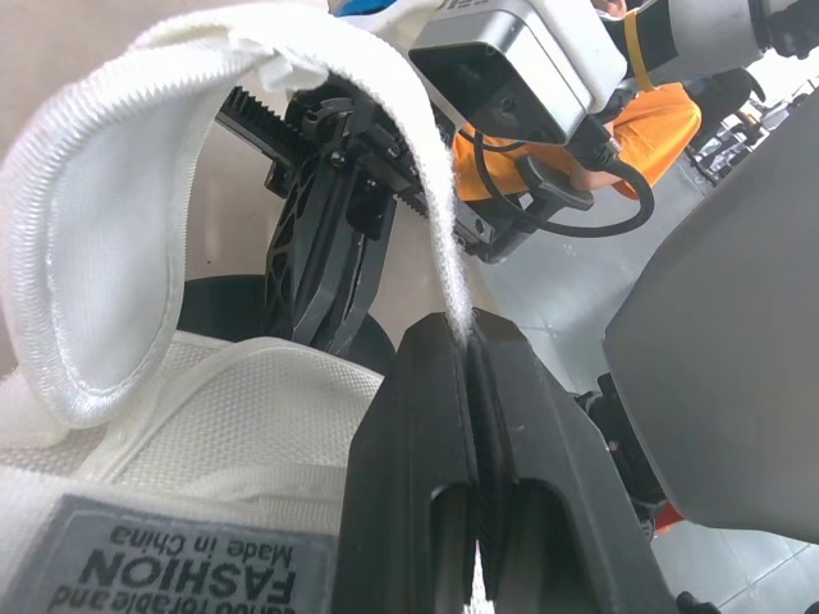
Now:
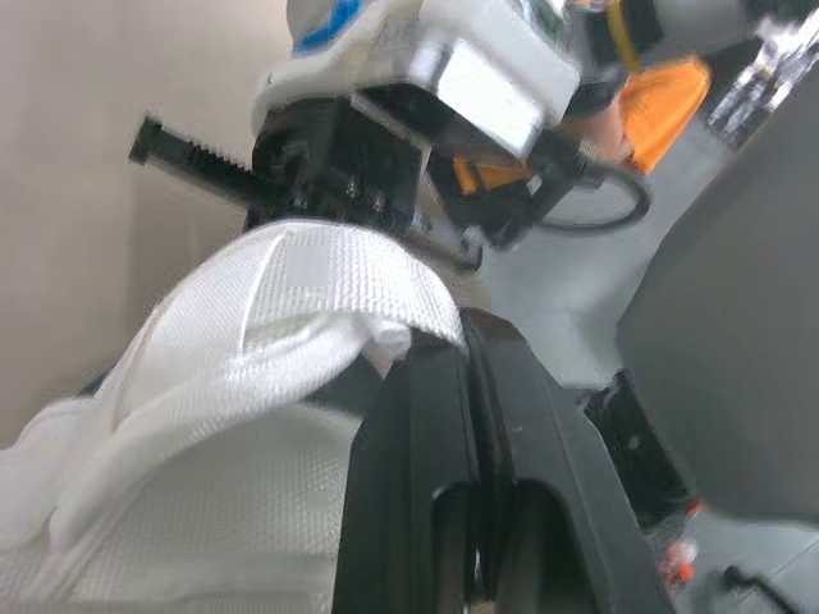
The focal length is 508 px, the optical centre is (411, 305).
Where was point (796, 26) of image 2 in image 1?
[804, 50]
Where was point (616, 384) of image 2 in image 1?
[600, 387]
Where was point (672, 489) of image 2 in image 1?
[644, 494]
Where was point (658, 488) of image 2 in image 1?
[634, 492]
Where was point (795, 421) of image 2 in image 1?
[776, 428]
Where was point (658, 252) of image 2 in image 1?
[653, 258]
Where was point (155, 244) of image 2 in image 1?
hidden
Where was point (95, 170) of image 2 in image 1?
hidden
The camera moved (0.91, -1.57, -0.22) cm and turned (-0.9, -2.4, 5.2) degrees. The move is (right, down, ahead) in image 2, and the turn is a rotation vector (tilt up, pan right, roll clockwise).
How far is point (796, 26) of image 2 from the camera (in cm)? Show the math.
Match in image 1: (804, 50)
Lens distortion: small
With the camera's turn undone = (804, 50) rotated by (0.9, 2.4, -5.2) degrees = (816, -6)
Shift in y = -6 - 26 = -32 px
Pixels from centre = -6 - 305 = -311 px
Depth = (focal length * move down - pixels from centre * move ahead) / shift = (508 * (-1.57) - (-311) * (-0.22)) / (-32) = (-797.56 - 68.42) / (-32) = -865.98 / (-32) = 27.1 cm
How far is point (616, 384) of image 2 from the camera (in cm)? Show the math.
Match in image 1: (600, 387)
Lens distortion: small
With the camera's turn undone = (600, 387) rotated by (0.9, 2.4, -5.2) degrees = (631, 361)
Shift in y = 361 - 384 = -23 px
Pixels from centre = 361 - 305 = 56 px
Depth = (focal length * move down - pixels from centre * move ahead) / shift = (508 * (-1.57) - 56 * (-0.22)) / (-23) = (-797.56 - (-12.32)) / (-23) = -785.24 / (-23) = 34.1 cm
